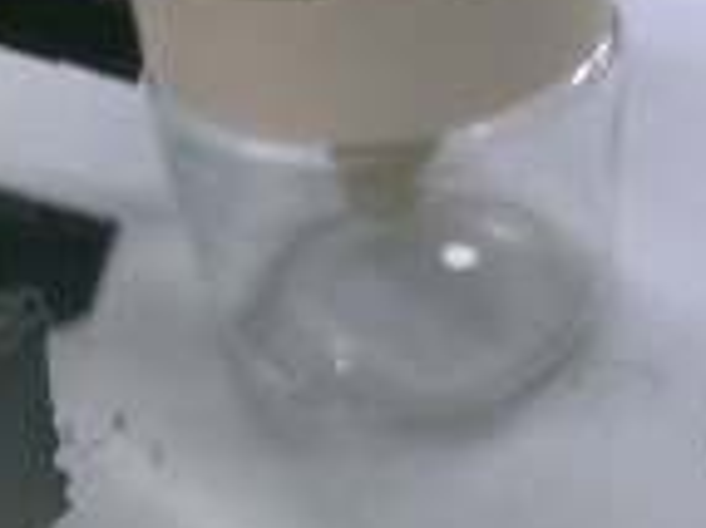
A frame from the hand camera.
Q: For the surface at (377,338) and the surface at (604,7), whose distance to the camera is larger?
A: surface at (377,338)
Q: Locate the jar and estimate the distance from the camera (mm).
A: (372,61), 154 mm
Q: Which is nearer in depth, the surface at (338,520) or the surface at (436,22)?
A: surface at (436,22)
